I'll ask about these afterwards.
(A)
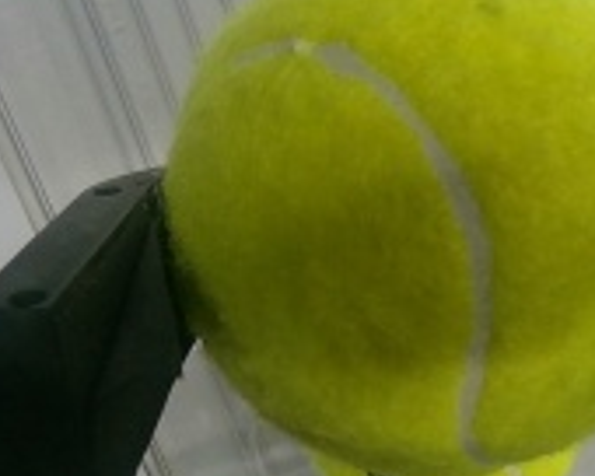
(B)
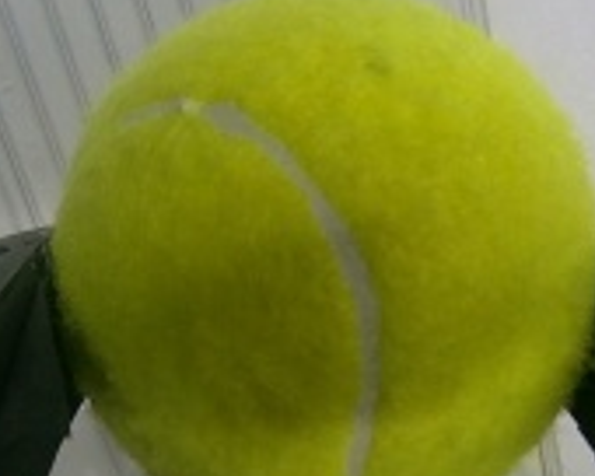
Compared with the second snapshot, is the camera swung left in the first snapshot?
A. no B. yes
B. yes
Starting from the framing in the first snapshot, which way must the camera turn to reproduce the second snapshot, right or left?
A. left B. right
B. right
